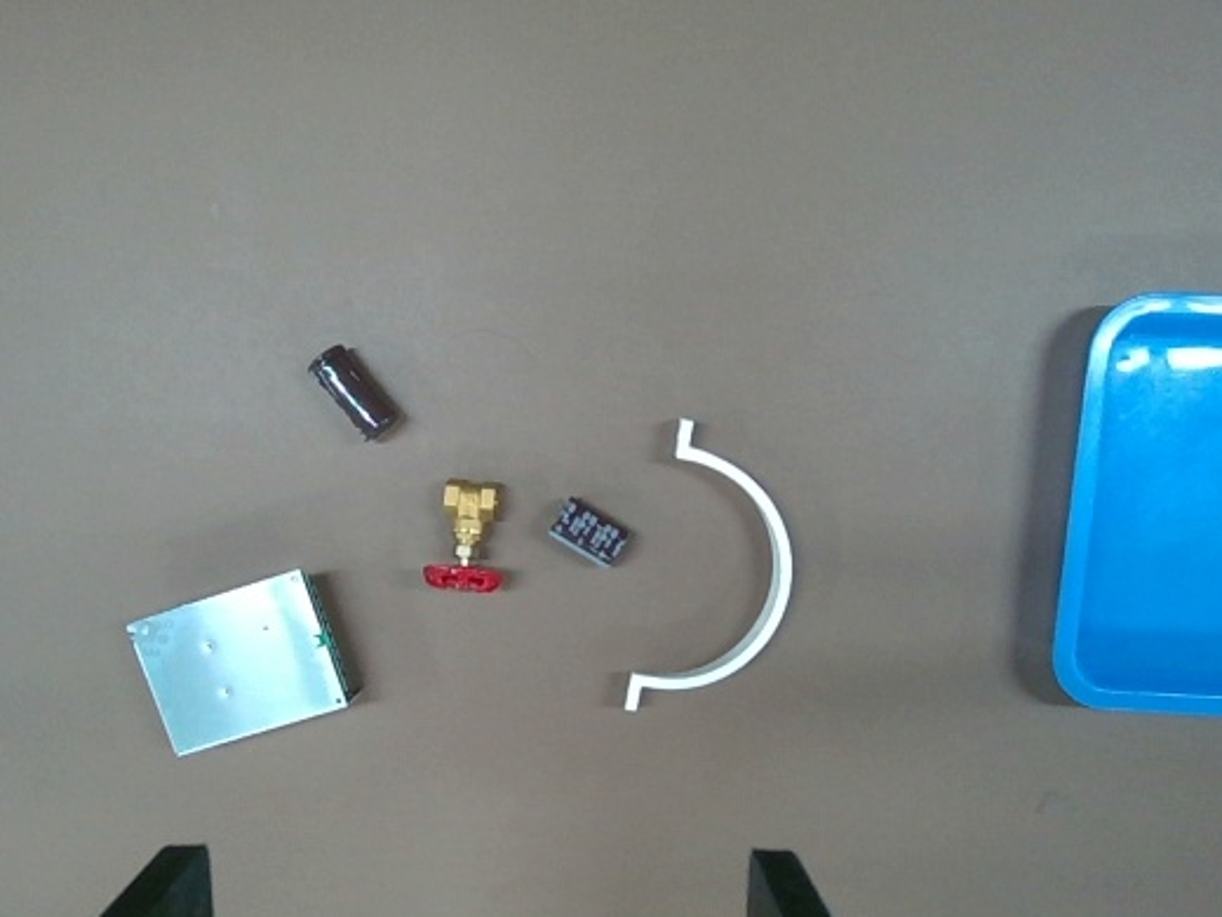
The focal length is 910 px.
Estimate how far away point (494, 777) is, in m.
0.65
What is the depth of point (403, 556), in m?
0.64
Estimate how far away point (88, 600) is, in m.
0.65
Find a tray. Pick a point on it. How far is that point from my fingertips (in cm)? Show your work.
Where the fingertips would meet: at (479, 899), depth ≈ 16.4 cm
Tray: at (1187, 511), depth ≈ 59.5 cm
Ahead = object depth - fingertip depth = 59.5 - 16.4 = 43.1 cm
Right of the fingertips ≈ 44.0 cm
Down from the fingertips ≈ -9.1 cm
Total distance = √(ahead² + right² + down²) = √(43.1² + 44.0² + (-9.1)²) = 62.3 cm
